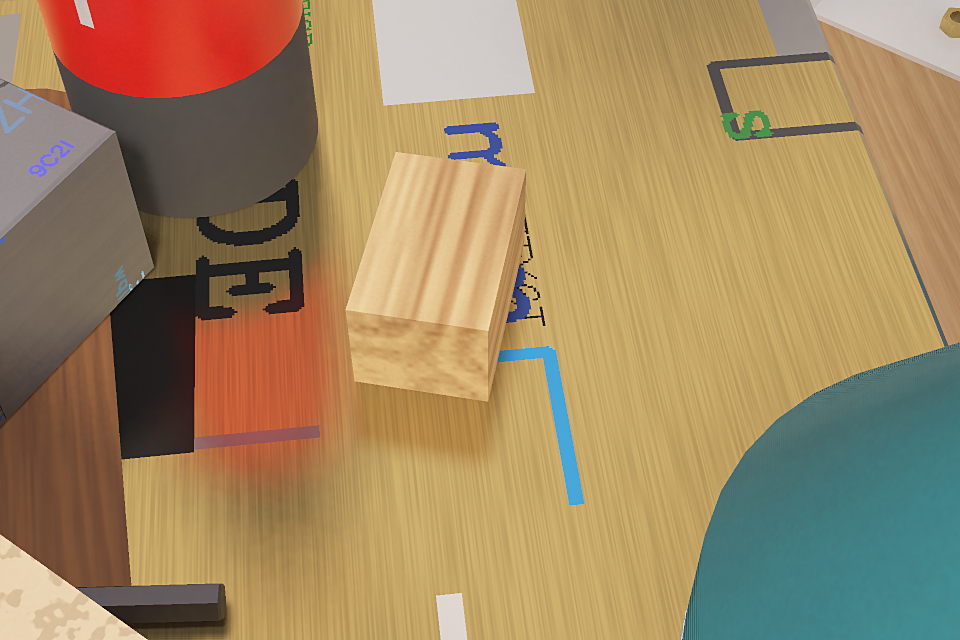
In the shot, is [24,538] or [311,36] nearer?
[24,538]

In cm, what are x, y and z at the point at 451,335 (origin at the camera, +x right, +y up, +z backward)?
(-0.6, -0.3, -30.0)

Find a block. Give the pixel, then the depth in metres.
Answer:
[438, 276], 0.306 metres

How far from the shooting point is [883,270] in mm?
340

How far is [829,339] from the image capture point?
1.074 feet

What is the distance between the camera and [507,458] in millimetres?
308

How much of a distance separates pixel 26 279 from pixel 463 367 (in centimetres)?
9.4

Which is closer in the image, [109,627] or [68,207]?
[109,627]

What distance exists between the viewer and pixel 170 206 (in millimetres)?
348

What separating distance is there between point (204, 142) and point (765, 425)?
0.472ft

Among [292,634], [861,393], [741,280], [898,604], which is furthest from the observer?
[741,280]

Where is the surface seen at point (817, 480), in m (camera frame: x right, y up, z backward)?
(0.032, -0.015, -0.137)

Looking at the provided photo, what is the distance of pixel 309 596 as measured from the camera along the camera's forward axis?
0.943 feet

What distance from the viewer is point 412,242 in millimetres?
312

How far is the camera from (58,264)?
0.306 metres

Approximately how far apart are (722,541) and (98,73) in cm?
21.8

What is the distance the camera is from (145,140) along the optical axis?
1.085ft
